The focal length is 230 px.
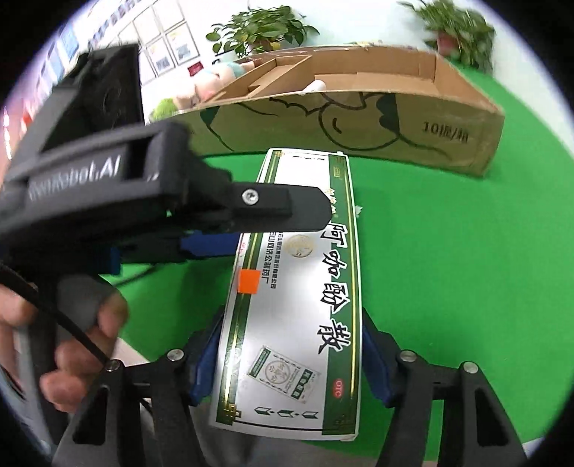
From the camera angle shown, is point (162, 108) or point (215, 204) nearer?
point (215, 204)

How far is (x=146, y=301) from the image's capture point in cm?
16.4

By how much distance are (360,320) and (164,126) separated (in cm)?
9.7

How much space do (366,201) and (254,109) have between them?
138mm

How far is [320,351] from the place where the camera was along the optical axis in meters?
0.08

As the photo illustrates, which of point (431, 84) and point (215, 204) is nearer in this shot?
point (215, 204)

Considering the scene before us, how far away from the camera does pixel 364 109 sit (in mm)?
167

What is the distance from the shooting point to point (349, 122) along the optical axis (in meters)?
0.18

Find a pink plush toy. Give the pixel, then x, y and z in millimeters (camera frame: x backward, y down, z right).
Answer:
(211,84), at (-251, -204, -103)

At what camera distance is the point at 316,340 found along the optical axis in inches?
3.29

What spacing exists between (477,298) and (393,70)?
0.47 meters

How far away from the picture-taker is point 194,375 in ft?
0.21

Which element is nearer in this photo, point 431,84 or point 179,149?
point 179,149

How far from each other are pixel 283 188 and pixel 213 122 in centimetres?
19.9

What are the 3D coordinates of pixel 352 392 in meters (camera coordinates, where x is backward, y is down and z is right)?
(-0.070, 0.061, 0.025)

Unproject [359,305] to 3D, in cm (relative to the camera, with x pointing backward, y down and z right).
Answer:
(-9.3, 3.1, 3.2)

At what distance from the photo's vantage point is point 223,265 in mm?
168

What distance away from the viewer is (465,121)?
132 mm
